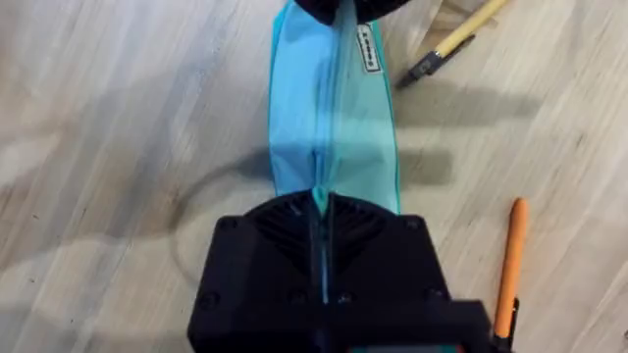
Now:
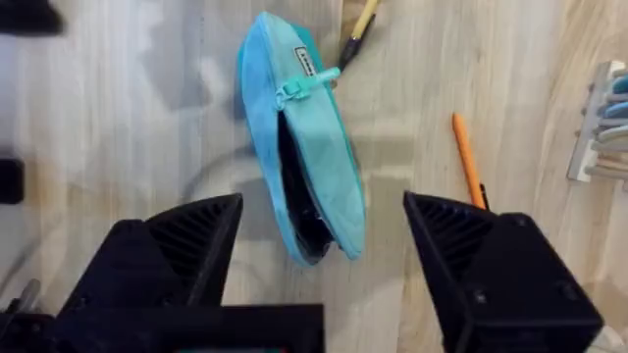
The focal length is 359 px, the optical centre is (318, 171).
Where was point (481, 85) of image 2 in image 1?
[567, 177]
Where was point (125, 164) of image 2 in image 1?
[98, 89]
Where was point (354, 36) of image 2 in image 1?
[437, 52]
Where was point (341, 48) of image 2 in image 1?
[416, 60]
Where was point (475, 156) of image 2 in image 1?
[523, 260]
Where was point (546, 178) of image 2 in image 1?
[599, 325]
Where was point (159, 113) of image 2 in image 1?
[165, 46]
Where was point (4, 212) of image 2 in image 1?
out of view
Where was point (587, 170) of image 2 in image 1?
out of view
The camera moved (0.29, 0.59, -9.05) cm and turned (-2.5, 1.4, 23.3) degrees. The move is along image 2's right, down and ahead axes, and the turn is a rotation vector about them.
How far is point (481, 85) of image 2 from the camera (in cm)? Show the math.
In image 1: (567, 177)
Lens distortion: small
With the camera's turn undone = (567, 177) rotated by (2.5, -1.4, -23.3) degrees = (535, 66)
Disparity in x = 535 - 481 = 54 px
Pixels from centre = 535 - 318 = 217 px
Depth = (focal length * move right - pixels from centre * move ahead) / disparity = (359 * 0.29 - 217 * (-9.05)) / 54 = (104.11 - (-1963.85)) / 54 = 2067.96 / 54 = 38.3 cm
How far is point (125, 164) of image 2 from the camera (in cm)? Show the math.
In image 1: (98, 89)
Lens distortion: small
With the camera's turn undone = (98, 89) rotated by (2.5, -1.4, -23.3) degrees = (67, 169)
Disparity in x = 67 - 125 = -58 px
Pixels from centre = 67 - 318 = -251 px
Depth = (focal length * move right - pixels from centre * move ahead) / disparity = (359 * 0.29 - (-251) * (-9.05)) / (-58) = (104.11 - 2271.55) / (-58) = -2167.44 / (-58) = 37.4 cm
